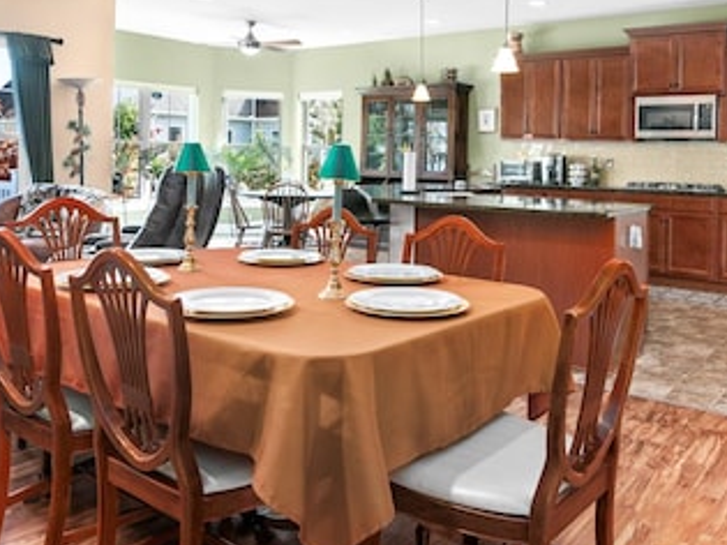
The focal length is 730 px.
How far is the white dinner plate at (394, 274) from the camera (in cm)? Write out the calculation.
Endpoints: (346, 274), (443, 274)
True size ≈ 32.2 cm
Apparent size = 443 − 346 = 97 px
Depth = focal length × true size ÷ apparent size = 730 × 32.2 ÷ 97 = 242.3 cm
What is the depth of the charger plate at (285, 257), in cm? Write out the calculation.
Endpoints: (237, 257), (323, 257)
True size ≈ 32.6 cm
Apparent size = 323 − 237 = 86 px
Depth = focal length × true size ÷ apparent size = 730 × 32.6 ÷ 86 = 276.7 cm
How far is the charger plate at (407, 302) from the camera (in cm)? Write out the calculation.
Endpoints: (344, 302), (469, 303)
True size ≈ 34.1 cm
Apparent size = √((469 − 344)² + (303 − 302)²) = 125 px
Depth = focal length × true size ÷ apparent size = 730 × 34.1 ÷ 125 = 199.1 cm
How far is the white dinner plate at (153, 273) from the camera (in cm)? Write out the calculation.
Endpoints: (54, 277), (169, 274)
True size ≈ 36.5 cm
Apparent size = √((169 − 54)² + (277 − 274)²) = 115 px
Depth = focal length × true size ÷ apparent size = 730 × 36.5 ÷ 115 = 231.7 cm
